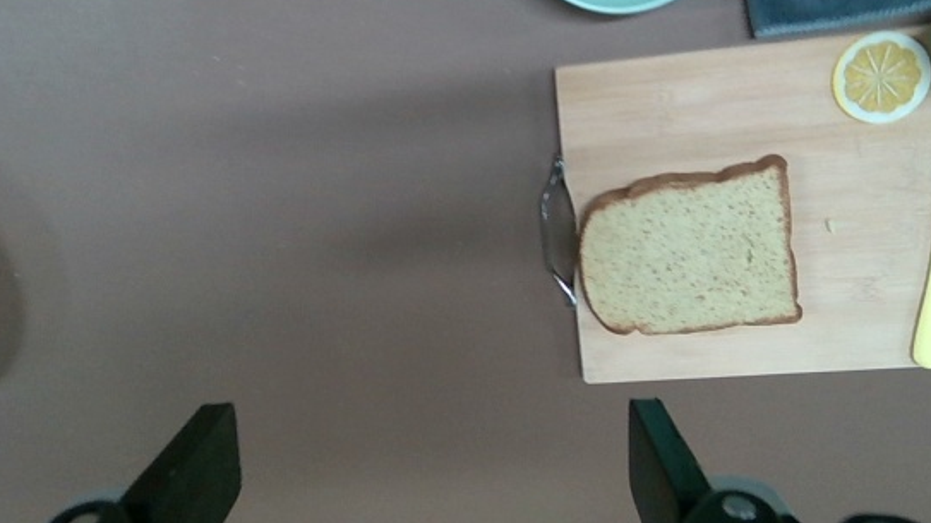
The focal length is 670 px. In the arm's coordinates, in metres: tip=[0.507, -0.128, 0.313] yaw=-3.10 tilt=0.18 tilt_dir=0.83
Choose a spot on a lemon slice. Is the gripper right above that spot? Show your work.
Lemon slice: pixel (883, 72)
Going straight down, the gripper lands at: (515, 145)
Gap right in the picture ≈ 0.233 m
Gap up in the picture ≈ 0.052 m
Picture right, in the arm's axes = (cos(yaw), sin(yaw)) = (cos(-3.10), sin(-3.10)) = (-0.999, -0.042)
Picture up, in the arm's axes = (-sin(yaw), cos(yaw)) = (0.042, -0.999)
Move = gap right · picture right + gap up · picture up = 0.233 · (-0.999, -0.042) + 0.052 · (0.042, -0.999) = (-0.231, -0.062) m
Target = tip + move = (0.507, -0.128) + (-0.231, -0.062) = (0.276, -0.190) m
Distance to move = √((-0.231)² + (-0.062)²) = 0.239 m
Lined up (within 0.02 m)? 0.239 ≥ 0.02, so no
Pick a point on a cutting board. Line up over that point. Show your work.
Cutting board: pixel (720, 107)
Going straight down, the gripper lands at: (515, 145)
Gap right in the picture ≈ 0.135 m
Gap up in the picture ≈ 0.029 m
Picture right, in the arm's axes = (cos(yaw), sin(yaw)) = (cos(-3.10), sin(-3.10)) = (-0.999, -0.042)
Picture up, in the arm's axes = (-sin(yaw), cos(yaw)) = (0.042, -0.999)
Move = gap right · picture right + gap up · picture up = 0.135 · (-0.999, -0.042) + 0.029 · (0.042, -0.999) = (-0.134, -0.035) m
Target = tip + move = (0.507, -0.128) + (-0.134, -0.035) = (0.373, -0.163) m
Distance to move = √((-0.134)² + (-0.035)²) = 0.138 m
Already lined up (within 0.02 m)? 0.138 ≥ 0.02, so no
